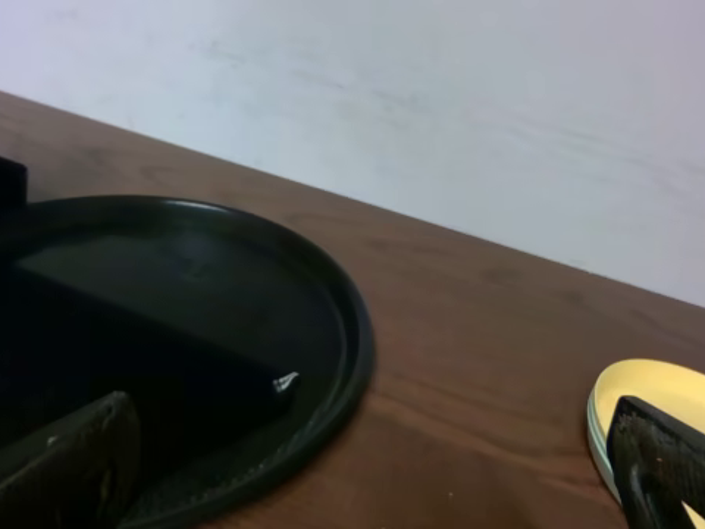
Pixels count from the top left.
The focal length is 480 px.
How long is a straight line from the fingertips to the yellow plate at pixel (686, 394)?
(A) 281 mm (B) 199 mm (C) 399 mm
(C) 399 mm
